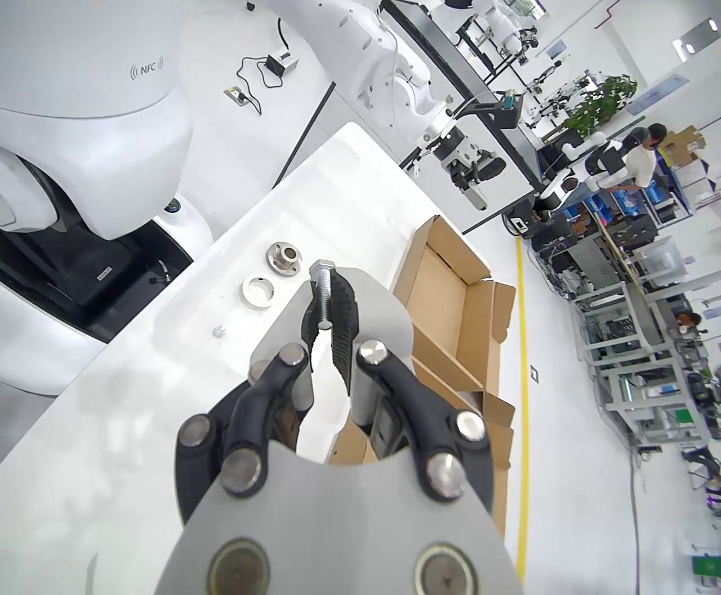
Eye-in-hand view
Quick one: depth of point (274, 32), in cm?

Somewhere near 208.0 centimeters.

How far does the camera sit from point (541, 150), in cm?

Somewhere near 351.5 centimeters.

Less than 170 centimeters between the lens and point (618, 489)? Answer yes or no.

No

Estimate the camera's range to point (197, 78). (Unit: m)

1.497 meters.

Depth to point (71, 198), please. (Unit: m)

Somewhere near 0.265 meters.

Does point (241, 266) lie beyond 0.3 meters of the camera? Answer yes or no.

Yes

